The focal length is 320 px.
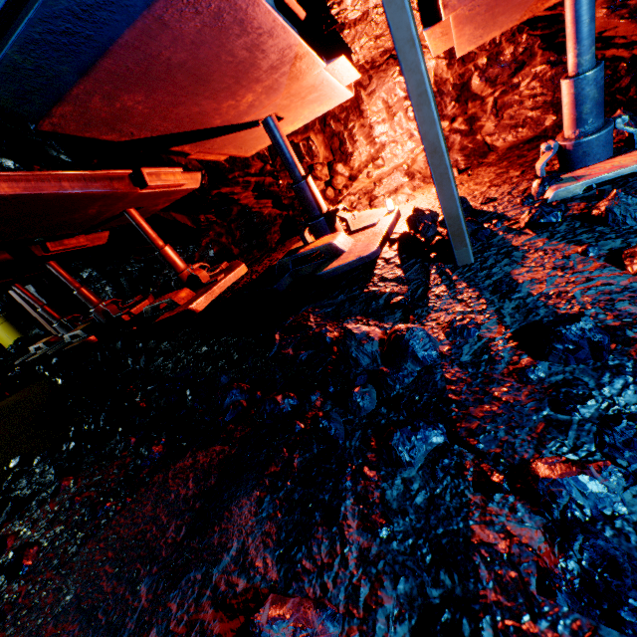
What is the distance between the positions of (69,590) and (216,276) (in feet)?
15.1

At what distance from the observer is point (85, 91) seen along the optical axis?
1.99 m

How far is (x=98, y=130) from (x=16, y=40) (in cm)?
84

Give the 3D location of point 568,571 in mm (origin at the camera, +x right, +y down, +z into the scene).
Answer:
(650, 657, 827)

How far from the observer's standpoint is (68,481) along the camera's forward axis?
2391mm

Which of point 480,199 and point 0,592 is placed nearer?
point 0,592

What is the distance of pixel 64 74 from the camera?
183 centimetres

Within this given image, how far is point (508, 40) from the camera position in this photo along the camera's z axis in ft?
13.1

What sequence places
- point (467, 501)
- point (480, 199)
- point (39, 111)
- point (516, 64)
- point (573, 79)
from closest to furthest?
point (467, 501), point (39, 111), point (573, 79), point (480, 199), point (516, 64)

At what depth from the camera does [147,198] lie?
4.51 metres

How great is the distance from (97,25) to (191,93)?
0.83 metres

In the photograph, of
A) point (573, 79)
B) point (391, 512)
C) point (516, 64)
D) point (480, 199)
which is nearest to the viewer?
point (391, 512)

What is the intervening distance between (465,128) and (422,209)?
98.8 inches

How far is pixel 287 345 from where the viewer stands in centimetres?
247

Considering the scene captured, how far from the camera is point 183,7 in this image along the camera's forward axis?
166 cm

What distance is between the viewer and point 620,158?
239 cm

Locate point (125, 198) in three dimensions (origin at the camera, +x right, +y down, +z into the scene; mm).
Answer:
(-2509, -1562, 4148)

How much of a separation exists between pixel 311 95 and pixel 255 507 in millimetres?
3543

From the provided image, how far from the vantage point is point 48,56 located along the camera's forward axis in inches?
67.6

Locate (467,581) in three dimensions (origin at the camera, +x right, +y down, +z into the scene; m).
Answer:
(0.43, 0.76, 0.91)

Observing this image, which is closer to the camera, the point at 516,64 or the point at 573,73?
the point at 573,73

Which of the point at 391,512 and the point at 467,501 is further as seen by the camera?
the point at 391,512

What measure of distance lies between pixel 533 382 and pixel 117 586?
197 centimetres
